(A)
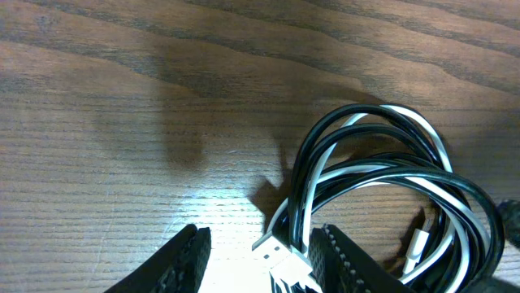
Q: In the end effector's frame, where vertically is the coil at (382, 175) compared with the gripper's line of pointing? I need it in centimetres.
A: 0.9 cm up
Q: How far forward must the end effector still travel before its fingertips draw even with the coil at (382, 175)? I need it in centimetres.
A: around 3.0 cm
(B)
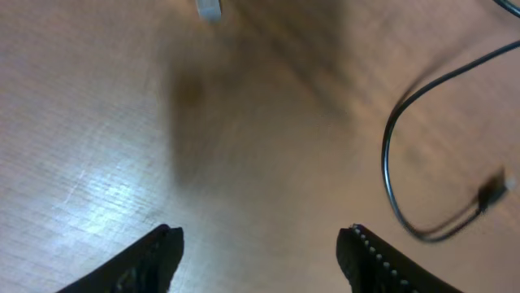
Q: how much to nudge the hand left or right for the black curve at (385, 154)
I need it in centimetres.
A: 9.3 cm to the right
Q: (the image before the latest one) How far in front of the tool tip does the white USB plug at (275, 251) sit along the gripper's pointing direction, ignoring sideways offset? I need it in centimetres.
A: around 1.1 cm
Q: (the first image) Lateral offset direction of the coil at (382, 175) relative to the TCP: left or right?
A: right
